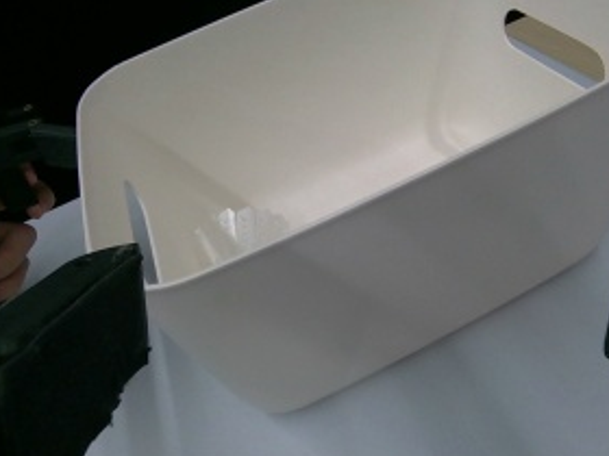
Does point (601,18) or point (203,394) sit farther from the camera? Answer in a sentence.
As for point (601,18) and point (203,394), the farther away is point (203,394).
Compute the depth of point (451,83) in camera coordinates. Answer in a sentence.
Point (451,83) appears at a camera distance of 35.8 cm.
how far away is point (409,55) from the camera in this shot
Answer in a sentence.
Point (409,55) is at a depth of 34.5 cm.
From the camera's point of view, is point (486,272) or point (66,150) farther away? Answer in a sentence.
Of point (66,150) and point (486,272), the one sitting further away is point (66,150).
Estimate the true distance between point (601,18) and point (375,446). Answer in a sentence.
The direct distance between point (601,18) and point (375,446) works out to 24.5 cm.
please estimate depth for point (375,446)
Answer in a sentence.
The distance between the lens and point (375,446) is 24.6 cm.
What distance separates point (451,83) from point (409,55)? Answer in a sentence.
The distance of point (451,83) from point (409,55) is about 4.1 cm.
